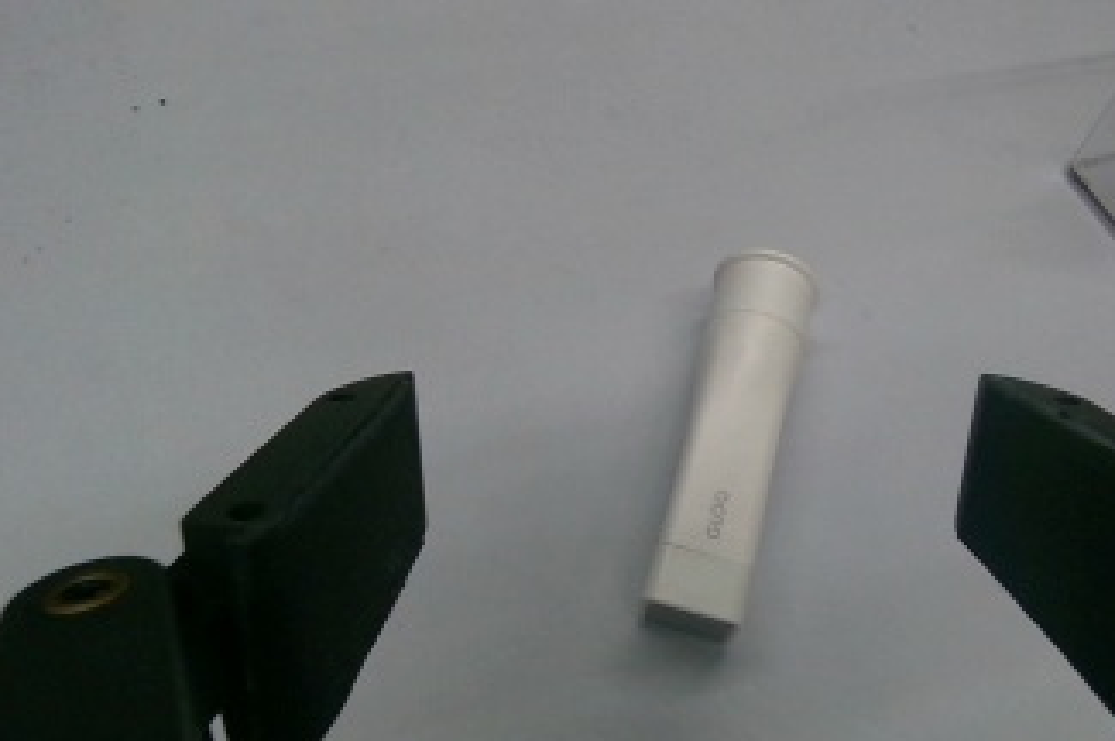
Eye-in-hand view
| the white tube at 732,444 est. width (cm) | 2 |
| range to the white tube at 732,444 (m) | 0.16 |
